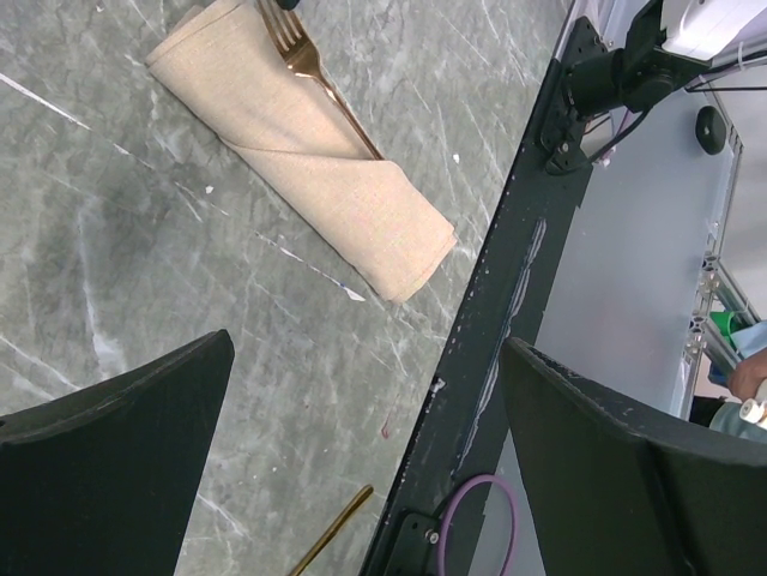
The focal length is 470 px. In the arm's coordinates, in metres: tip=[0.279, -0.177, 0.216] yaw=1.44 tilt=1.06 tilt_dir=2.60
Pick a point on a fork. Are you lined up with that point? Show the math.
Fork: pixel (300, 53)
Where the gripper would land if lowered straight down: (199, 325)
Gap right in the picture ≈ 0.044 m
Gap up in the picture ≈ 0.180 m
Picture right, in the arm's axes = (cos(yaw), sin(yaw)) = (cos(1.44), sin(1.44)) = (0.130, 0.991)
Picture up, in the arm's axes = (-sin(yaw), cos(yaw)) = (-0.991, 0.130)
Move = gap right × picture right + gap up × picture up = 0.044 × (0.130, 0.991) + 0.180 × (-0.991, 0.130) = (-0.173, 0.067) m
Target = tip + move = (0.279, -0.177) + (-0.173, 0.067) = (0.106, -0.110) m
Length of the move = √((-0.173)² + 0.067²) = 0.186 m
Lined up (within 0.02 m)? 0.186 ≥ 0.02, so no
